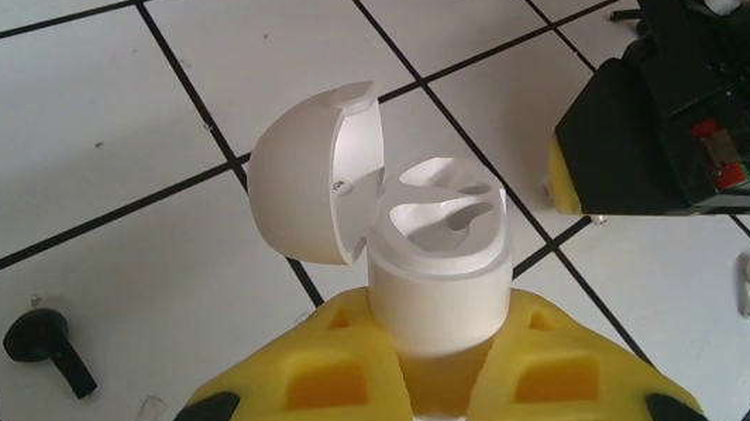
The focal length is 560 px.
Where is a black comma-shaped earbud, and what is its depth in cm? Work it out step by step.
Position in the image: (47, 341)
Endpoints: (12, 322), (85, 365)
Span in the image = √((85 − 12)² + (365 − 322)²) = 85 px
True span ≈ 2.6 cm
Depth = focal length × true span / span in the image = 560 × 2.6 / 85 = 17.1 cm
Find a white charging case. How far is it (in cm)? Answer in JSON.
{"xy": [437, 268], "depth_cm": 7.3}
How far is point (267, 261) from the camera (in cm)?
21.0
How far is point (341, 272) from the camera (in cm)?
21.5
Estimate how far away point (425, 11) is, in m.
0.308
